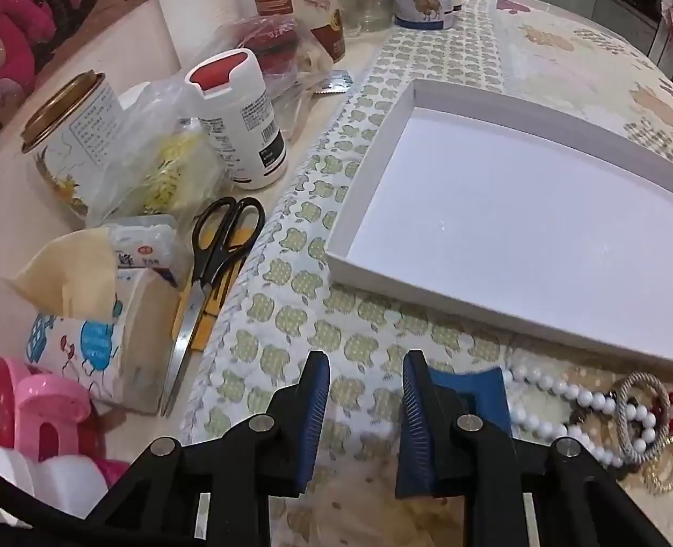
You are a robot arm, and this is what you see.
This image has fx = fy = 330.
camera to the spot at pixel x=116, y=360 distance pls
158 mm.
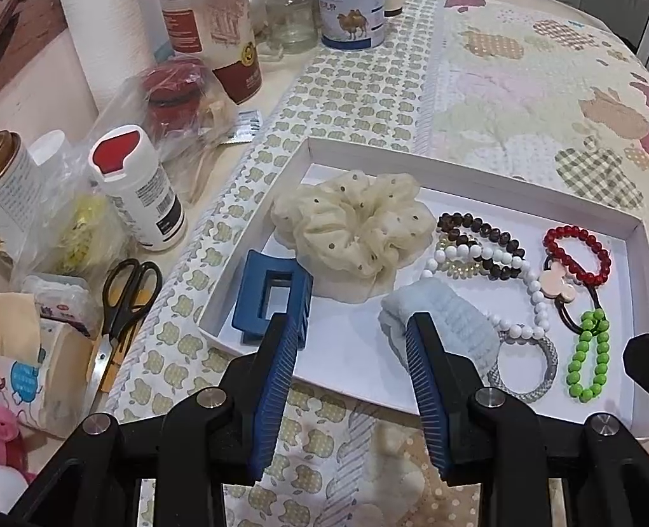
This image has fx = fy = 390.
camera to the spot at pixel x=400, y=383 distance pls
257 mm.
